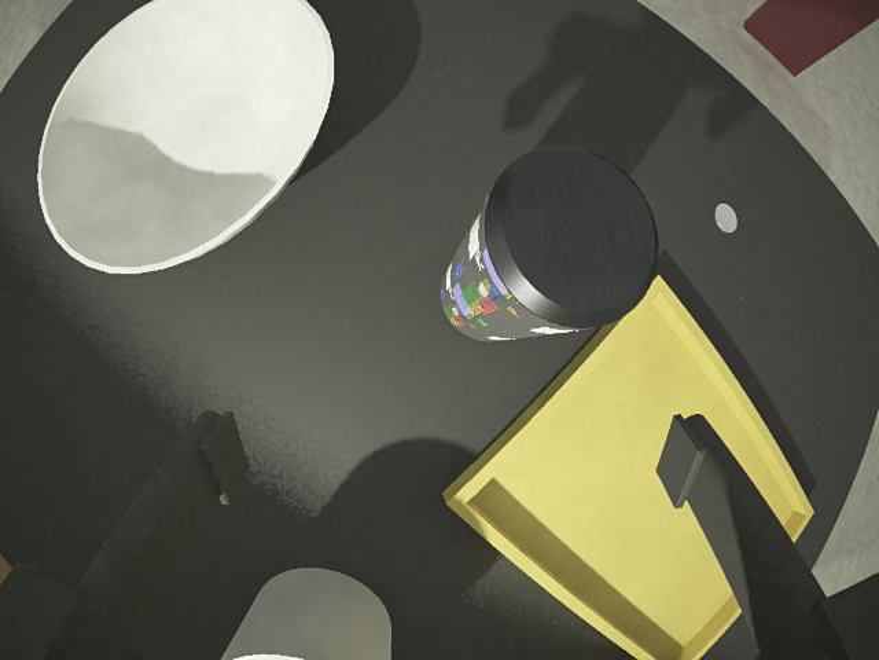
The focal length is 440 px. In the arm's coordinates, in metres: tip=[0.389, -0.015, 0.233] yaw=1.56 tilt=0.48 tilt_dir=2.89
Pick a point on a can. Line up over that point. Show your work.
Can: pixel (552, 249)
Where the gripper would land: (421, 393)
Gap right in the picture ≈ 0.026 m
Gap up in the picture ≈ 0.048 m
Picture right, in the arm's axes = (cos(yaw), sin(yaw)) = (cos(1.56), sin(1.56)) = (0.011, 1.000)
Picture up, in the arm's axes = (-sin(yaw), cos(yaw)) = (-1.000, 0.011)
Move = gap right · picture right + gap up · picture up = 0.026 · (0.011, 1.000) + 0.048 · (-1.000, 0.011) = (-0.048, 0.027) m
New position = tip + move = (0.389, -0.015) + (-0.048, 0.027) = (0.341, 0.012) m
Distance to move = √((-0.048)² + 0.027²) = 0.055 m
Lined up to begin with (within 0.02 m)? 0.055 ≥ 0.02, so no
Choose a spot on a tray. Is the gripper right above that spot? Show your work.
Tray: pixel (613, 490)
Where the gripper would land: (421, 393)
Gap right in the picture ≈ 0.117 m
Gap up in the picture ≈ -0.063 m
Picture right, in the arm's axes = (cos(yaw), sin(yaw)) = (cos(1.56), sin(1.56)) = (0.011, 1.000)
Picture up, in the arm's axes = (-sin(yaw), cos(yaw)) = (-1.000, 0.011)
Move = gap right · picture right + gap up · picture up = 0.117 · (0.011, 1.000) + (-0.063) · (-1.000, 0.011) = (0.064, 0.116) m
New position = tip + move = (0.389, -0.015) + (0.064, 0.116) = (0.453, 0.101) m
Distance to move = √(0.064² + 0.116²) = 0.132 m
Lined up (within 0.02 m)? 0.132 ≥ 0.02, so no
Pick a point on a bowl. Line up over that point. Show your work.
Bowl: pixel (183, 128)
Where the gripper would land: (421, 393)
Gap right in the picture ≈ -0.159 m
Gap up in the picture ≈ 0.163 m
Picture right, in the arm's axes = (cos(yaw), sin(yaw)) = (cos(1.56), sin(1.56)) = (0.011, 1.000)
Picture up, in the arm's axes = (-sin(yaw), cos(yaw)) = (-1.000, 0.011)
Move = gap right · picture right + gap up · picture up = -0.159 · (0.011, 1.000) + 0.163 · (-1.000, 0.011) = (-0.165, -0.157) m
New position = tip + move = (0.389, -0.015) + (-0.165, -0.157) = (0.224, -0.172) m
Distance to move = √((-0.165)² + (-0.157)²) = 0.228 m
Lined up to begin with (within 0.02 m)? 0.228 ≥ 0.02, so no
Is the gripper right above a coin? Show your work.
Coin: pixel (725, 217)
Where the gripper would land: (421, 393)
Gap right in the picture ≈ 0.216 m
Gap up in the picture ≈ 0.118 m
Picture right, in the arm's axes = (cos(yaw), sin(yaw)) = (cos(1.56), sin(1.56)) = (0.011, 1.000)
Picture up, in the arm's axes = (-sin(yaw), cos(yaw)) = (-1.000, 0.011)
Move = gap right · picture right + gap up · picture up = 0.216 · (0.011, 1.000) + 0.118 · (-1.000, 0.011) = (-0.116, 0.217) m
New position = tip + move = (0.389, -0.015) + (-0.116, 0.217) = (0.273, 0.202) m
Distance to move = √((-0.116)² + 0.217²) = 0.246 m
Lined up (within 0.02 m)? 0.246 ≥ 0.02, so no
